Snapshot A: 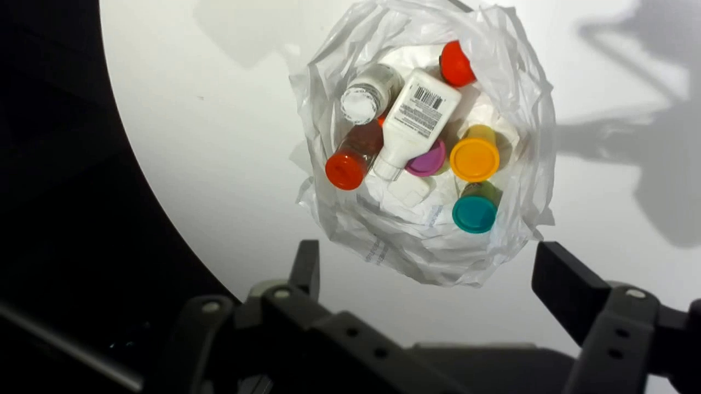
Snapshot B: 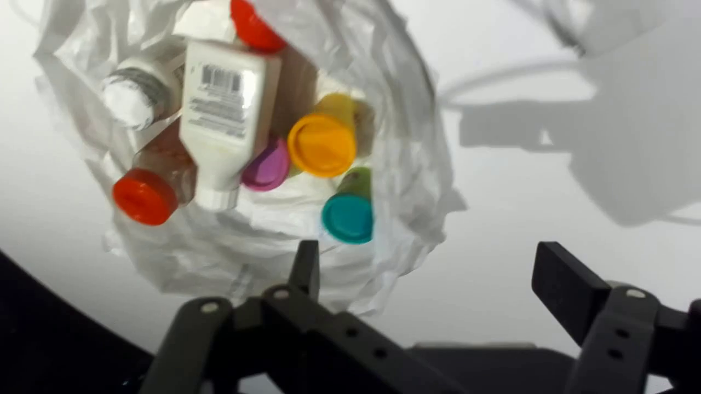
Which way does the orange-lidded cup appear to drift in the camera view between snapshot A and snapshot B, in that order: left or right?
left
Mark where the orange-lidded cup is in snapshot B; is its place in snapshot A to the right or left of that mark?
right
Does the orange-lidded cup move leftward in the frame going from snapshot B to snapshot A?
no
